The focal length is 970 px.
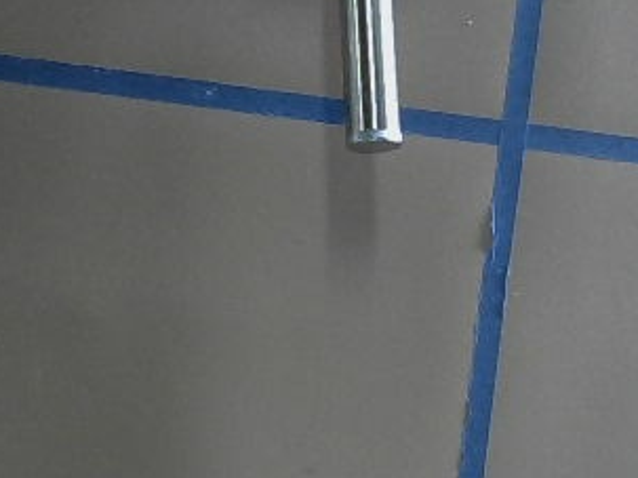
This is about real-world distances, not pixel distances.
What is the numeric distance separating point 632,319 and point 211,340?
0.532 feet

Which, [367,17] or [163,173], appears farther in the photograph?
[163,173]

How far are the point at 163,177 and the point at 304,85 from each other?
0.064 m

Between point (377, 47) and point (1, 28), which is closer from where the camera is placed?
point (377, 47)

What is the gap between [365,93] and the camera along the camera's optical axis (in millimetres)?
316

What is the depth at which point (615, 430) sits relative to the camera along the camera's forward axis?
1.220 feet

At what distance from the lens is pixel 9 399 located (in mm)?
368

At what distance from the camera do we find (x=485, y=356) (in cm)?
37.1

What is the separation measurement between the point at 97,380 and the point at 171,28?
0.135 m

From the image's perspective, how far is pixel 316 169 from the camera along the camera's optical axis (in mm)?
372

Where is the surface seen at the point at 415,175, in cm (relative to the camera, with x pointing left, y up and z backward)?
(-3.7, 2.4, -37.2)

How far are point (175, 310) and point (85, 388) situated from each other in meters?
0.044

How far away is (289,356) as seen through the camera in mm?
370

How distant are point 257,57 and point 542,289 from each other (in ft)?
0.461

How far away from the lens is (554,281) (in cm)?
37.2

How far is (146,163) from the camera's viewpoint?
37.0 centimetres

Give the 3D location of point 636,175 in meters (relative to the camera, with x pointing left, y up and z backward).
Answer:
(-0.124, 0.025, -0.374)

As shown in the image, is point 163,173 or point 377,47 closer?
point 377,47

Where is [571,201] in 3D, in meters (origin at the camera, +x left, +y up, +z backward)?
(-0.098, 0.015, -0.373)

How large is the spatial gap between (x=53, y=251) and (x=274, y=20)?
0.121 meters

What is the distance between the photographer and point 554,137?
37.3 centimetres
